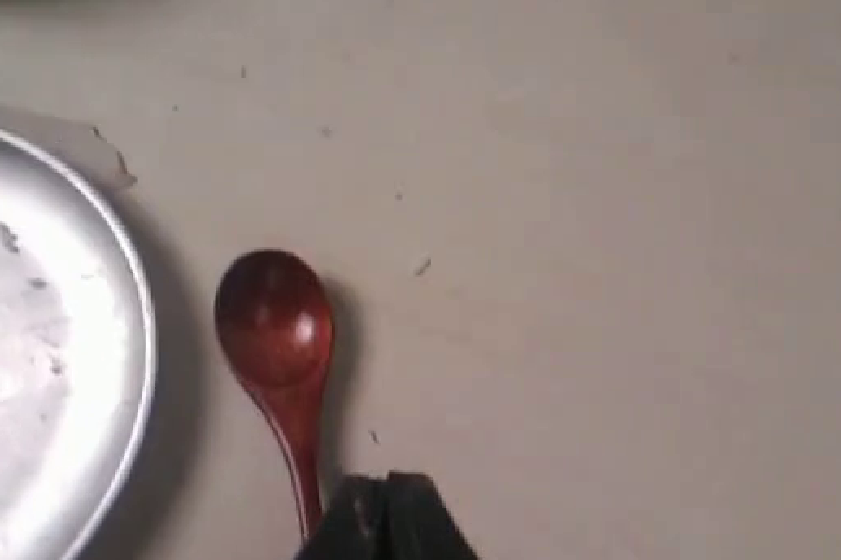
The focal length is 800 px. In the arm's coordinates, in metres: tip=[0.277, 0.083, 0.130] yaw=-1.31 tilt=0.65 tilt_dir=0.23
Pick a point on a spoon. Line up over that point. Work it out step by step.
Spoon: at (272, 311)
Going straight down, the gripper lands at: (365, 547)
Error right in the image ≈ -0.034 m
Error up in the image ≈ 0.076 m
Image right, in the arm's axes = (cos(yaw), sin(yaw)) = (cos(-1.31), sin(-1.31)) = (0.258, -0.966)
Image up, in the arm's axes = (-sin(yaw), cos(yaw)) = (0.966, 0.258)
Move = error right * image right + error up * image up = -0.034 * (0.258, -0.966) + 0.076 * (0.966, 0.258) = (0.065, 0.052) m
Target = tip + move = (0.277, 0.083) + (0.065, 0.052) = (0.342, 0.135) m
Distance to move = sqrt(0.065^2 + 0.052^2) = 0.083 m
Lined up already (within 0.02 m)? 0.083 >= 0.02, so no
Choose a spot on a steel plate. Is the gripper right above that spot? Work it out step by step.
Steel plate: at (15, 319)
Going straight down, the gripper lands at: (365, 547)
Error right in the image ≈ -0.121 m
Error up in the image ≈ 0.073 m
Image right, in the arm's axes = (cos(yaw), sin(yaw)) = (cos(-1.31), sin(-1.31)) = (0.258, -0.966)
Image up, in the arm's axes = (-sin(yaw), cos(yaw)) = (0.966, 0.258)
Move = error right * image right + error up * image up = -0.121 * (0.258, -0.966) + 0.073 * (0.966, 0.258) = (0.039, 0.136) m
Target = tip + move = (0.277, 0.083) + (0.039, 0.136) = (0.316, 0.219) m
Distance to move = sqrt(0.039^2 + 0.136^2) = 0.141 m
Lined up (within 0.02 m)? 0.141 >= 0.02, so no
